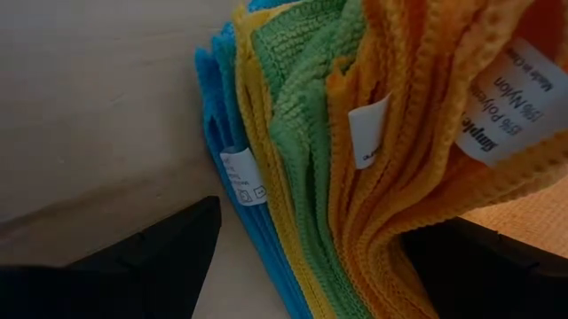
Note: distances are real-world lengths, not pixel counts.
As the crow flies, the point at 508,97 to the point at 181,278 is 3.4 in.
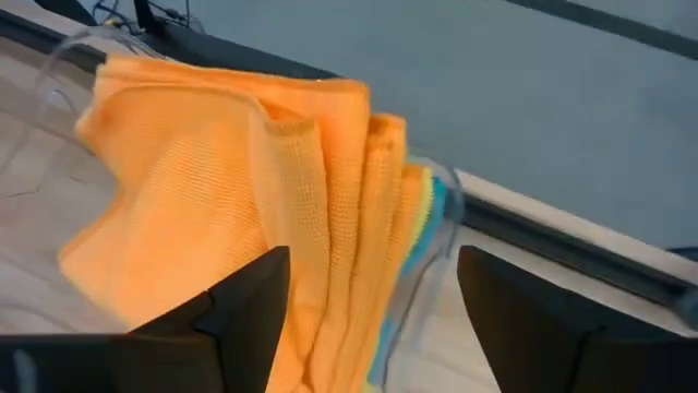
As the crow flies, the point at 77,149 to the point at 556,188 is 39.3 in.
